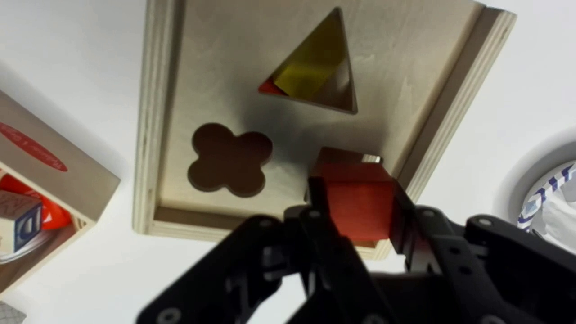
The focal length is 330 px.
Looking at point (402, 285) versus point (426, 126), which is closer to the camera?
point (402, 285)

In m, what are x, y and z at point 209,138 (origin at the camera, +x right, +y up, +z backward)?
(-0.037, 0.012, -0.153)

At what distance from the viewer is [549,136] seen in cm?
34.8

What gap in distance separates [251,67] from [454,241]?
10.0 cm

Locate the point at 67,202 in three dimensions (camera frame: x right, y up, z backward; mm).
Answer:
(-162, -28, -240)

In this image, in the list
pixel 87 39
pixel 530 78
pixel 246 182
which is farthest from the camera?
pixel 530 78

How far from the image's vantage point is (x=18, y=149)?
0.233m

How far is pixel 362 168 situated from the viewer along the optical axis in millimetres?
161

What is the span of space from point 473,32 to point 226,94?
0.355 feet

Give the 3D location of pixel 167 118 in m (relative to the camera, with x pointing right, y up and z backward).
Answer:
(-0.053, 0.019, -0.142)

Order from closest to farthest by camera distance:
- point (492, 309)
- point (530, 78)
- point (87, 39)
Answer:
point (492, 309) → point (87, 39) → point (530, 78)

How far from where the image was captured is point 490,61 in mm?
141

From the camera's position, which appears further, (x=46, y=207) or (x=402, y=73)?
(x=46, y=207)

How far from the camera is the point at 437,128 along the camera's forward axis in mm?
157

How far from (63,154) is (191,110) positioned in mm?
184

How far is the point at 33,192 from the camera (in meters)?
0.246

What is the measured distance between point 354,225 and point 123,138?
0.741 feet

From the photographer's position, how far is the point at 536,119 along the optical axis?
33.5cm

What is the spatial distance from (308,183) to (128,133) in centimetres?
19.7

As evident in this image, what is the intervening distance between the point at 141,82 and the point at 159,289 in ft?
1.063

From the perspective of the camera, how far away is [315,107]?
0.497ft

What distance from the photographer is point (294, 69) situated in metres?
0.141
